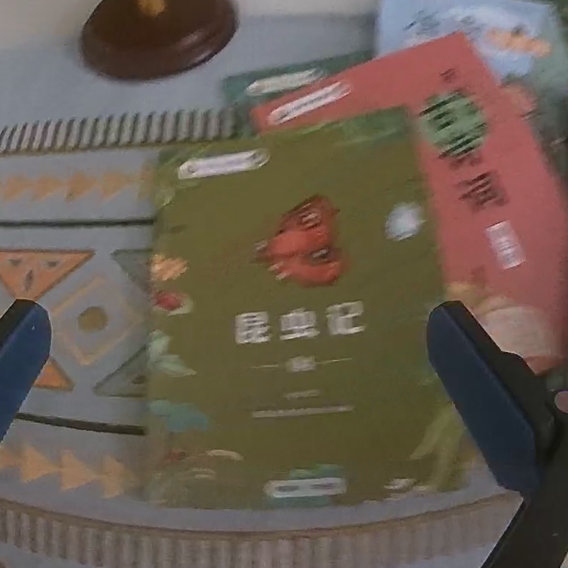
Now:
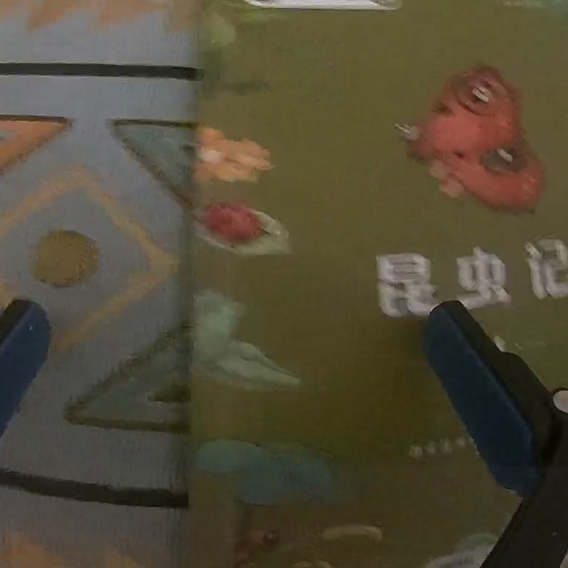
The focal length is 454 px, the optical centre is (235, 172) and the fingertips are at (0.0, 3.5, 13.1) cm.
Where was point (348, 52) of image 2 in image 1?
[231, 201]
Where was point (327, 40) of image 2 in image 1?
[221, 195]
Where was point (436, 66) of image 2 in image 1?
[283, 202]
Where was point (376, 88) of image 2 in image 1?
[245, 221]
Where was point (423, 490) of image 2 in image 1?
[261, 436]
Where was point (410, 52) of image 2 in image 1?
[268, 195]
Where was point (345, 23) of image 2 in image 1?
[232, 182]
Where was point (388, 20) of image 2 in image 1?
[257, 175]
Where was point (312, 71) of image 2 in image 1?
[211, 216]
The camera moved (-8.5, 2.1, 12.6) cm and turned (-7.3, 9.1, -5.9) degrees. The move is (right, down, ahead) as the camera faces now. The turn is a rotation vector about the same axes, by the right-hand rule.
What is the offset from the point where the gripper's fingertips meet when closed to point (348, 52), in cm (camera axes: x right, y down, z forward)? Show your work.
In image 1: (231, 201)
Lens distortion: small
With the camera's turn undone = (231, 201) rotated by (7.3, -9.1, 5.9) degrees = (158, 139)
Parallax in x = 158 - 348 = -190 px
Pixels from centre = 158 - 235 = -77 px
Depth = (focal length * move right - pixels from centre * move ahead) / parallax = (454 * (-8.5) - (-77) * 12.6) / (-190) = (-3859 - (-970.2)) / (-190) = -2888.8 / (-190) = 15.2 cm
Right of the camera: about 4.0 cm
Down from the camera: about -4.2 cm
Offset = (right, down, depth) - fingertips = (4.0, -4.2, 15.2) - (0.0, 3.5, 13.1) = (4.0, -7.7, 2.1) cm
If I closed now, would that point be between the fingertips? no
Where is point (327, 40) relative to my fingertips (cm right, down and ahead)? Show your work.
In image 1: (221, 195)
Lens distortion: small
With the camera's turn undone = (221, 195) rotated by (7.3, -9.1, 5.9) degrees = (148, 132)
Parallax in x = 148 - 327 = -179 px
Pixels from centre = 148 - 235 = -87 px
Depth = (focal length * move right - pixels from centre * move ahead) / parallax = (454 * (-8.5) - (-87) * 12.6) / (-179) = (-3859 - (-1096.2)) / (-179) = -2762.8 / (-179) = 15.4 cm
Right of the camera: about 3.3 cm
Down from the camera: about -4.7 cm
Offset = (right, down, depth) - fingertips = (3.3, -4.7, 15.4) - (0.0, 3.5, 13.1) = (3.3, -8.2, 2.3) cm
If I closed now, would that point be between the fingertips? no
